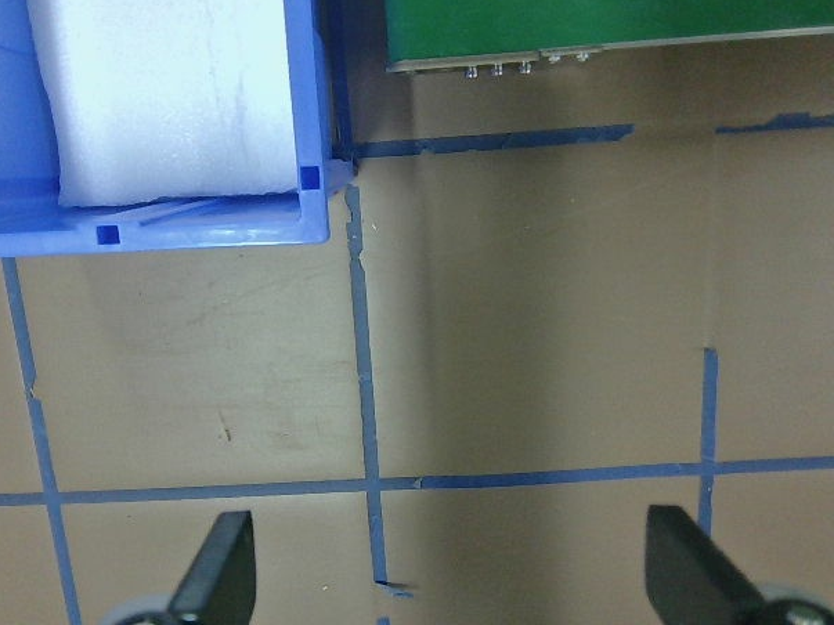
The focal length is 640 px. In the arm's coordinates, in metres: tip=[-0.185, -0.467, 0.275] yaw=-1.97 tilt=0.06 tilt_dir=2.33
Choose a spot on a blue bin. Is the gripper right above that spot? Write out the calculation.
Blue bin: at (6, 213)
Spot straight below the gripper: (425, 311)
Error right in the image ≈ -0.233 m
Error up in the image ≈ 0.076 m
Image right, in the arm's axes = (cos(yaw), sin(yaw)) = (cos(-1.97), sin(-1.97)) = (-0.389, -0.921)
Image up, in the arm's axes = (-sin(yaw), cos(yaw)) = (0.921, -0.389)
Move = error right × image right + error up × image up = -0.233 × (-0.389, -0.921) + 0.076 × (0.921, -0.389) = (0.161, 0.185) m
New position = tip + move = (-0.185, -0.467) + (0.161, 0.185) = (-0.024, -0.282) m
Distance to move = √(0.161² + 0.185²) = 0.245 m
Lined up (within 0.02 m)? 0.245 ≥ 0.02, so no
